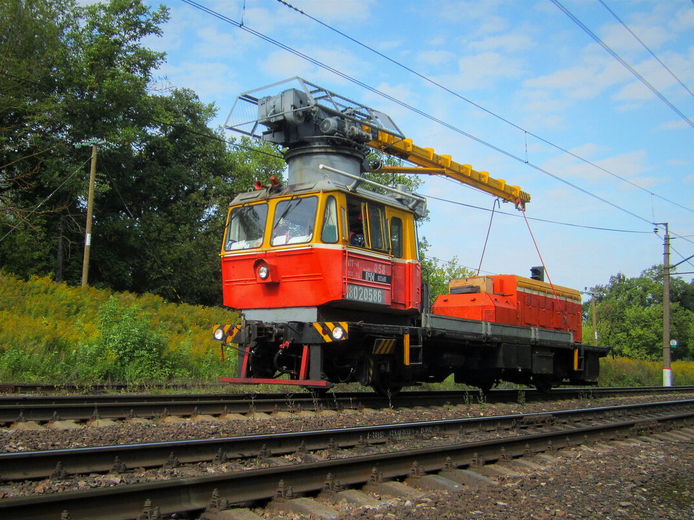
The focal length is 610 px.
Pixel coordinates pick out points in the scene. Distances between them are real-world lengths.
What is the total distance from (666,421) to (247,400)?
22.5 feet

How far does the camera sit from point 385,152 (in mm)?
12914

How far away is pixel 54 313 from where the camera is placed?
16754 millimetres

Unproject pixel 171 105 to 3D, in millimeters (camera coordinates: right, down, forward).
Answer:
(-10124, -8916, 35175)

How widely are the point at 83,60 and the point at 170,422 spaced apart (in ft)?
80.8

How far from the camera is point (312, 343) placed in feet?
29.8

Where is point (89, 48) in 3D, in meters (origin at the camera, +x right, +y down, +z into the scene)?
(-11.47, -9.41, 26.99)

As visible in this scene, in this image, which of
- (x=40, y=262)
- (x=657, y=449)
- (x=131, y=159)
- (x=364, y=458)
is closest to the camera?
(x=364, y=458)

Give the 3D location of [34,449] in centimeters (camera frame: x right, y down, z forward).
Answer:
(-293, 178, 570)

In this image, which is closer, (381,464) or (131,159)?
(381,464)

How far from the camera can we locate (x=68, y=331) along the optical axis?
14.6 meters

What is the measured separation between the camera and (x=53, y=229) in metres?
25.0

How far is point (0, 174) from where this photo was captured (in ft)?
80.8

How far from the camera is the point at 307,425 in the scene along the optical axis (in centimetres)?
775

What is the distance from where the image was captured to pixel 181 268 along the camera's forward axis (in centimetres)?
2927

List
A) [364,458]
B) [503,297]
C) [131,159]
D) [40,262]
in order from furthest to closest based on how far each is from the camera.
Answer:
[131,159]
[40,262]
[503,297]
[364,458]

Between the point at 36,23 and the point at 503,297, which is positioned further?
the point at 36,23

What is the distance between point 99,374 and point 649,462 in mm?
10009

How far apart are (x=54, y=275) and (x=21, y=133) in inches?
231

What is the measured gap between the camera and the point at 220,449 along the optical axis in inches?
217

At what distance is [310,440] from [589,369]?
33.7ft

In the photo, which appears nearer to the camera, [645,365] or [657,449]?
[657,449]

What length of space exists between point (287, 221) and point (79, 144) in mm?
15476
